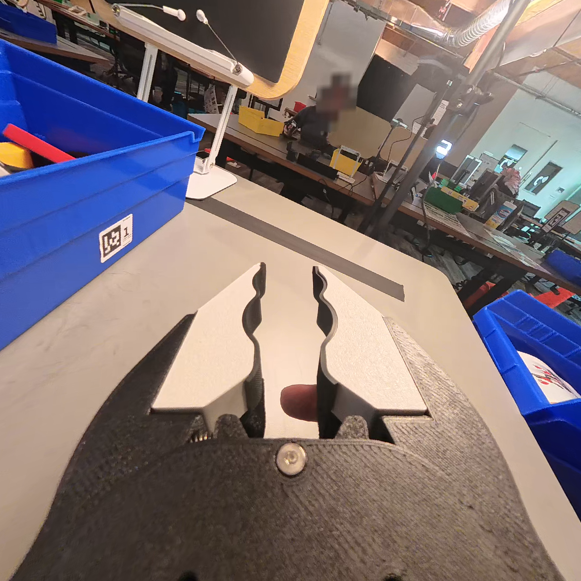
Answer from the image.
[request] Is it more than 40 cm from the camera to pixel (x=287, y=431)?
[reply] No
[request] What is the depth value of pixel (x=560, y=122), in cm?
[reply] It's roughly 449.2 cm from the lens.
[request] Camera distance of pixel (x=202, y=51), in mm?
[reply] That's 335 mm.
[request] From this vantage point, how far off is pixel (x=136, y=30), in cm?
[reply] Maybe 34.9 cm.
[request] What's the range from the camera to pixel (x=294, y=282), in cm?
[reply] 30.0 cm from the camera.
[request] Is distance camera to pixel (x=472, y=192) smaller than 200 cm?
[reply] No
